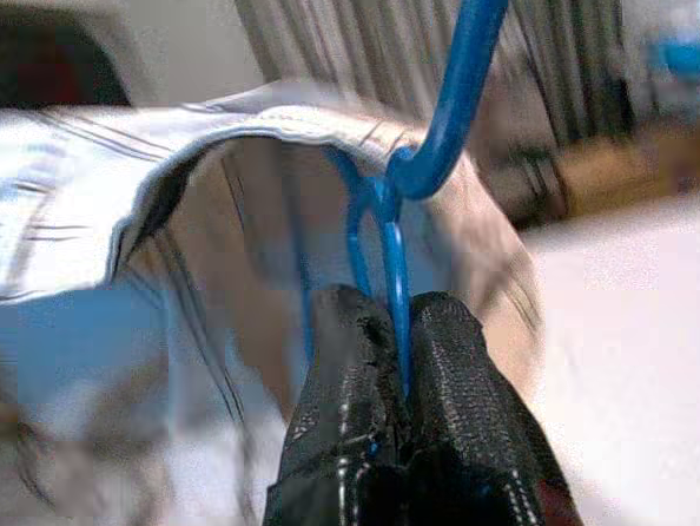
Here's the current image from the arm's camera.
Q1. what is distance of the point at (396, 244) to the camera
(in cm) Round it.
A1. around 9cm

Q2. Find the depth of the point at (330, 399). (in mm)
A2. around 64mm

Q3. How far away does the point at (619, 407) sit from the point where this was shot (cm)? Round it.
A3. around 36cm

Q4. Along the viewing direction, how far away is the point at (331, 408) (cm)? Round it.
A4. around 6cm

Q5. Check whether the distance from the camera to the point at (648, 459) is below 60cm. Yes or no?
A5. yes

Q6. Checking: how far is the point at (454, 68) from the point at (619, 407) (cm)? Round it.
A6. around 37cm

